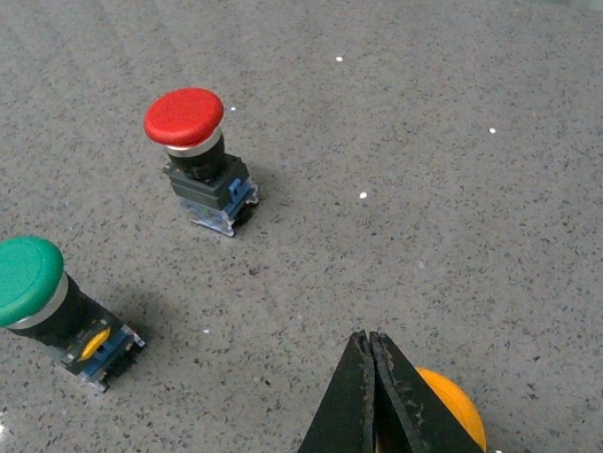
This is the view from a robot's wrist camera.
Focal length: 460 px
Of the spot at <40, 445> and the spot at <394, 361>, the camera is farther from the spot at <40, 445>.
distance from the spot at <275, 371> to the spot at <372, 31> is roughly 291 millimeters
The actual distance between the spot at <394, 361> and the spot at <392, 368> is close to 2 millimeters.
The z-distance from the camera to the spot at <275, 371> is 215 millimeters.
